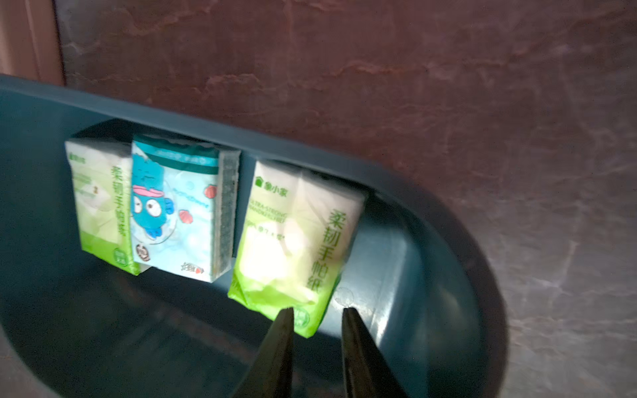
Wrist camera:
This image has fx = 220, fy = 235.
| up-down alignment to the green packet at (304, 210), tool frame (millimeters; positive means down) | -37 |
| remaining stroke from the jaw tips to the green packet at (304, 210) (millimeters) | 25 |
| L/R offset from the jaws to the green packet at (304, 210) (millimeters; use signs: + is left) | +5 |
